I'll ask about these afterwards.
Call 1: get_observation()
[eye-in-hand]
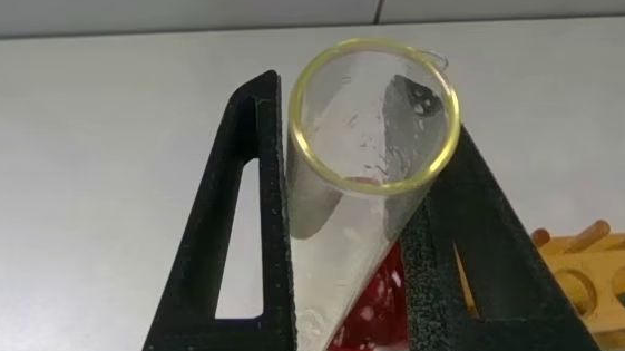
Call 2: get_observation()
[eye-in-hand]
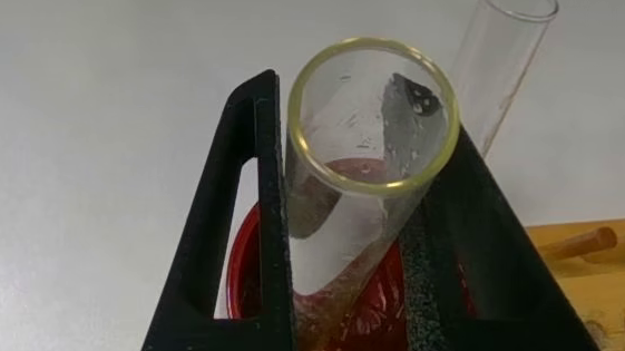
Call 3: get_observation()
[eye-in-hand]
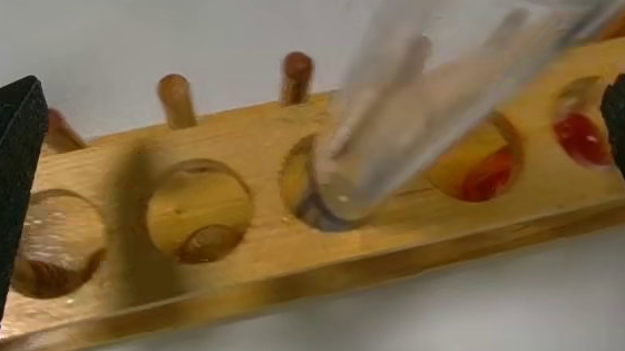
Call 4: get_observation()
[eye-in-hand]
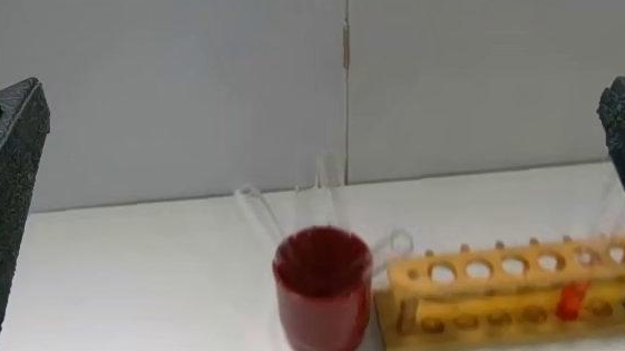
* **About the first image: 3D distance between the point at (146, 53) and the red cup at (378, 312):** 24 cm
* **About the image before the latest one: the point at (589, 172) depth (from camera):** 16 cm
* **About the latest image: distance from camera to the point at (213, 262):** 71 cm
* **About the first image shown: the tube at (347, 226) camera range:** 11 cm
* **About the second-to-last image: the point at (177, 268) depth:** 14 cm
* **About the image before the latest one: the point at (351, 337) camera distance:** 23 cm
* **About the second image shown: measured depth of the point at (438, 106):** 10 cm
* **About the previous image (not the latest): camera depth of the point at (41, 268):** 14 cm
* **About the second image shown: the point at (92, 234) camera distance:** 29 cm
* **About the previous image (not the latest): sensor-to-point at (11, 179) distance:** 10 cm
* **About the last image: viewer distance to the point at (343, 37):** 67 cm
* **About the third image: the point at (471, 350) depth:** 23 cm
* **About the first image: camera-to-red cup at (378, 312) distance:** 31 cm
